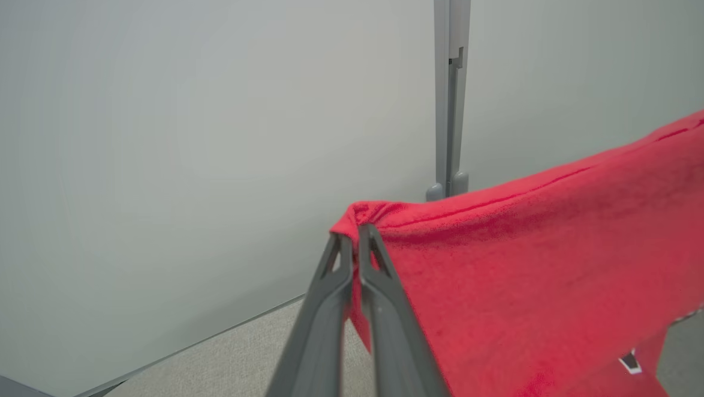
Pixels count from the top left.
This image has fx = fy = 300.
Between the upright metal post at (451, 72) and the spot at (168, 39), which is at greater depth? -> the upright metal post at (451, 72)
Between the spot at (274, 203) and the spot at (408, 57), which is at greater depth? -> the spot at (274, 203)
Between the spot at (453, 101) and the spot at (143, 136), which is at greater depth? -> the spot at (453, 101)
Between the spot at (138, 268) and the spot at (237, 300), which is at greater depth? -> the spot at (237, 300)
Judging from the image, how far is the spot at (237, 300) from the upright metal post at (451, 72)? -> about 24.5 in
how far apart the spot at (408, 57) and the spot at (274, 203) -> about 13.1 in
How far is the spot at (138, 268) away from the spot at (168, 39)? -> about 15.0 in
